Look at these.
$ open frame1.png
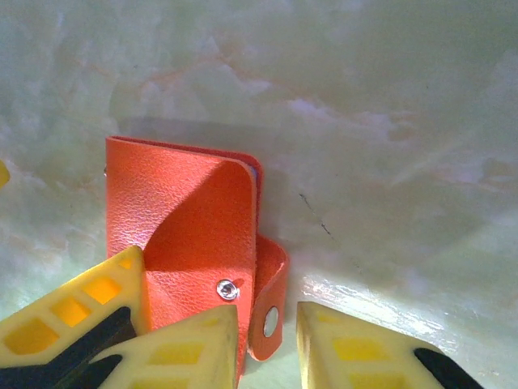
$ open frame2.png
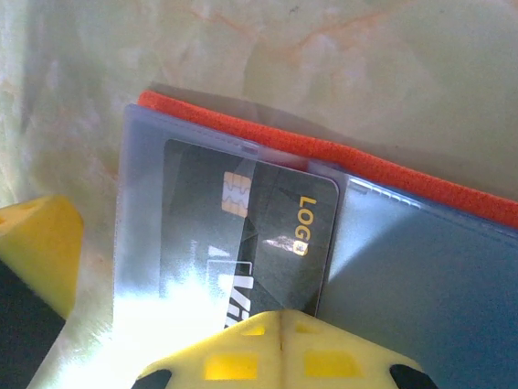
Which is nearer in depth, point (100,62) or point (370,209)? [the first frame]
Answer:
point (370,209)
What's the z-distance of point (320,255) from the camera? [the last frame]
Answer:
0.088m
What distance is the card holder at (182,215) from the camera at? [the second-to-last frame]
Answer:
0.116m
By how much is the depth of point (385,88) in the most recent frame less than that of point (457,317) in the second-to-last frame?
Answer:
0.025m
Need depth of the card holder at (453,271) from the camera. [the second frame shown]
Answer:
0.071m
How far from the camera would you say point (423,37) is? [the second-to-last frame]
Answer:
0.092m
